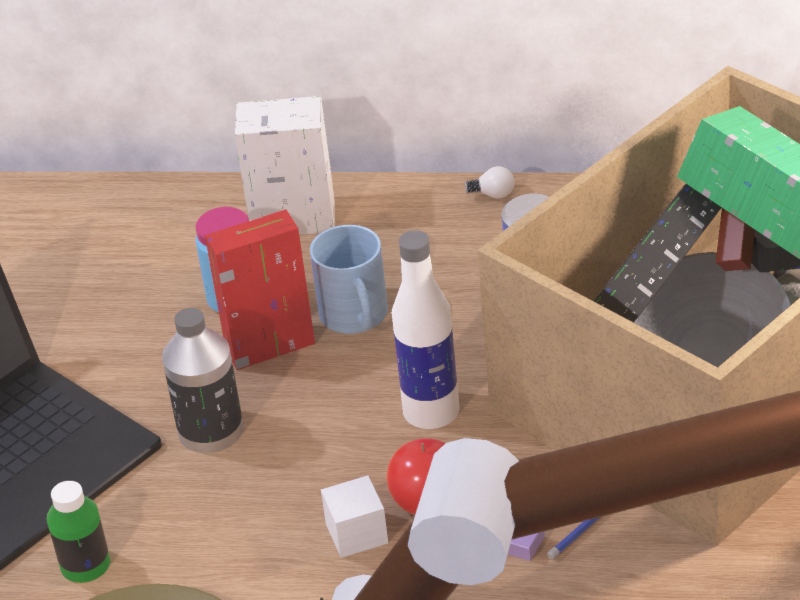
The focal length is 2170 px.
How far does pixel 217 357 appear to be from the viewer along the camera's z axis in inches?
87.03

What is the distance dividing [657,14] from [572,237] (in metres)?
0.38

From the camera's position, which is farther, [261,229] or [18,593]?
[261,229]

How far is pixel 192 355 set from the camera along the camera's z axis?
2.20m

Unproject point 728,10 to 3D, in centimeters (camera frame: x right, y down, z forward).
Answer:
(37.3, -32.9, 246.9)

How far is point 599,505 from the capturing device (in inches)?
70.73

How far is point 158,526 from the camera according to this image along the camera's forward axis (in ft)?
7.22

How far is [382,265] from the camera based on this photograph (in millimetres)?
2381

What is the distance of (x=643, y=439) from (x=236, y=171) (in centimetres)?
101.3

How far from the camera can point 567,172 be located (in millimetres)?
2646

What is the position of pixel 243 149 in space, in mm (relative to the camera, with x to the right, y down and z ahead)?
(-177, -170, 2457)

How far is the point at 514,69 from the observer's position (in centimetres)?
255.6

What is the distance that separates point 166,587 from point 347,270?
42.4 centimetres

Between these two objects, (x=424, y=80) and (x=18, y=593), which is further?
(x=424, y=80)

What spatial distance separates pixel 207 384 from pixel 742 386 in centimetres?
55.2

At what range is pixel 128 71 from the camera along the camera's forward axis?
262.1 cm

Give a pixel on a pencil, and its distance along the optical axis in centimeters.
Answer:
[570,538], 212.9 centimeters

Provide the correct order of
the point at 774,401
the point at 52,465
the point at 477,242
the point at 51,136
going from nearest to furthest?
the point at 774,401 < the point at 52,465 < the point at 477,242 < the point at 51,136
